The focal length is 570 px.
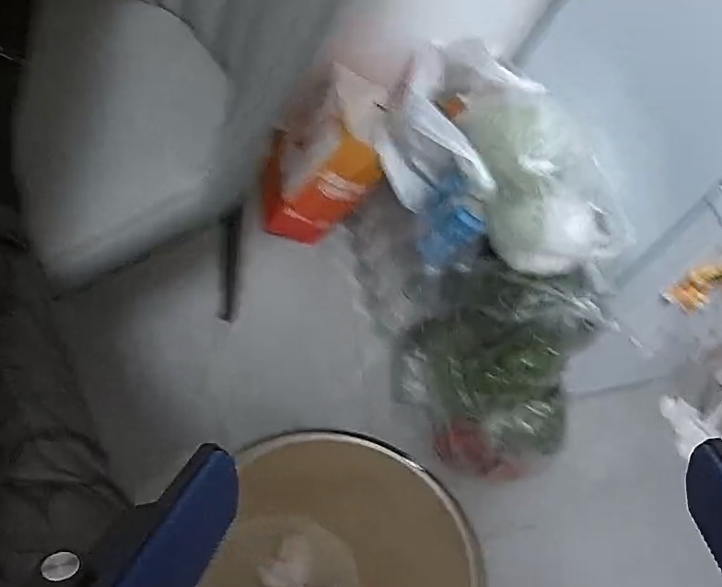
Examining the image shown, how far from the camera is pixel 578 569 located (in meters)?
0.913

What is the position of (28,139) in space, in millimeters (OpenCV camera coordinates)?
(-332, -145, 473)

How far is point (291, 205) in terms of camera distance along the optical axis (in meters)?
0.993

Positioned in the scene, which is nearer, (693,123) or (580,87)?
(693,123)

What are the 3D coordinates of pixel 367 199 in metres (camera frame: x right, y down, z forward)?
(0.011, -0.171, 1.027)

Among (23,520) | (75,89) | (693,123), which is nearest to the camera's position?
(23,520)

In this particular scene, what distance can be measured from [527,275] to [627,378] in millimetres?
488

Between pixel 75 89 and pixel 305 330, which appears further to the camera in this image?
pixel 305 330

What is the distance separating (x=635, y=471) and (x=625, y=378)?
213 mm

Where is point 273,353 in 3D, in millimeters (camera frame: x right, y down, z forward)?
(-147, 99, 944)

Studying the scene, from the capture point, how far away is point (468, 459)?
873 mm

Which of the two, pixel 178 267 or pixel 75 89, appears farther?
pixel 178 267

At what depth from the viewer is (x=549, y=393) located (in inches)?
32.88

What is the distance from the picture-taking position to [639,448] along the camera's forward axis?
3.626 feet

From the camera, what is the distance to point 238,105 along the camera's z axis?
0.518 m

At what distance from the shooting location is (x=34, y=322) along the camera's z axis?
0.318 metres

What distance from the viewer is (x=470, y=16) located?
3.025 ft

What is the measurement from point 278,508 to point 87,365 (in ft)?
1.447

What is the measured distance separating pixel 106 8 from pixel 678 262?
2.726 ft

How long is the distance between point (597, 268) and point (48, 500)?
2.358ft

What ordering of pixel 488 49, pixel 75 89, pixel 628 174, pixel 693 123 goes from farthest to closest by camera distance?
pixel 488 49 > pixel 628 174 > pixel 693 123 > pixel 75 89

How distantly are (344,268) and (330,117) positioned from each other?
11.70 inches

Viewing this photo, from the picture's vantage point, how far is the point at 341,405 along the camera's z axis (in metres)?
0.937
